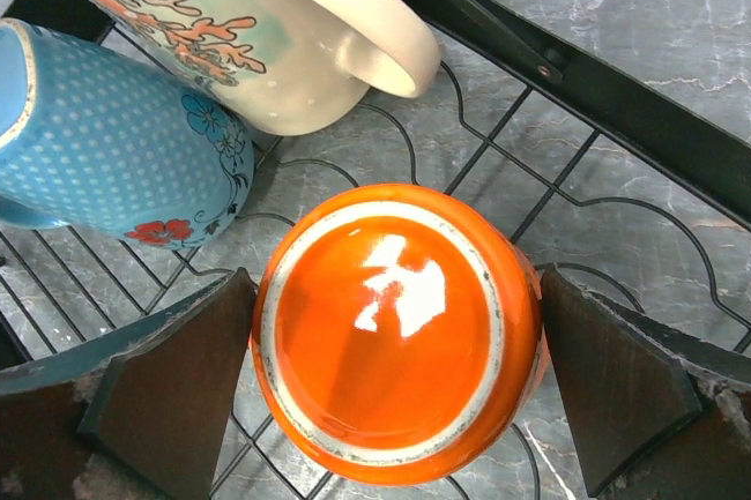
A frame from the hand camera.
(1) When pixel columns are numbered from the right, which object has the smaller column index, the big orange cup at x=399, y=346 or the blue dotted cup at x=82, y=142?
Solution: the big orange cup
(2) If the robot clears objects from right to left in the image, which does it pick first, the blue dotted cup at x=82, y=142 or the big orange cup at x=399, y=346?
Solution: the big orange cup
